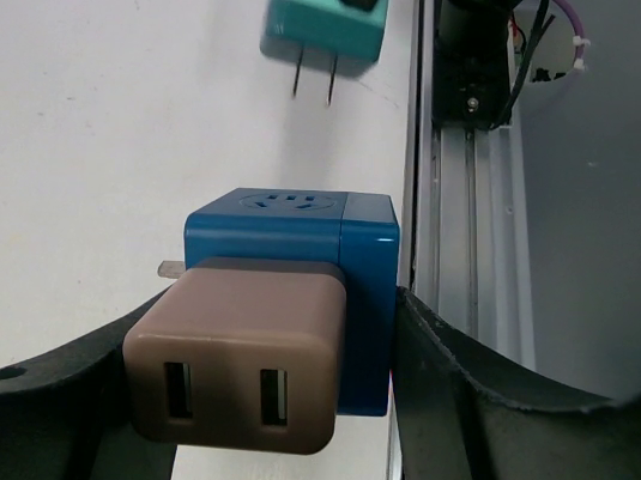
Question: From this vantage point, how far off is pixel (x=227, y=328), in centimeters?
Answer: About 8.5 cm.

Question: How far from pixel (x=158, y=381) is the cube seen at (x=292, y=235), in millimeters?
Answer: About 52 mm.

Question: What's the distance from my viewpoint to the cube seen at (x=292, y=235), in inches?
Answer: About 4.8 in.

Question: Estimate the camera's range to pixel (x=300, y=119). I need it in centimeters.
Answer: About 46.2 cm.

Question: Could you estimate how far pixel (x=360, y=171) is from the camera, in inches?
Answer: About 16.9 in.

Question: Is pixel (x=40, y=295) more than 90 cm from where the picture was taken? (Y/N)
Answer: N.

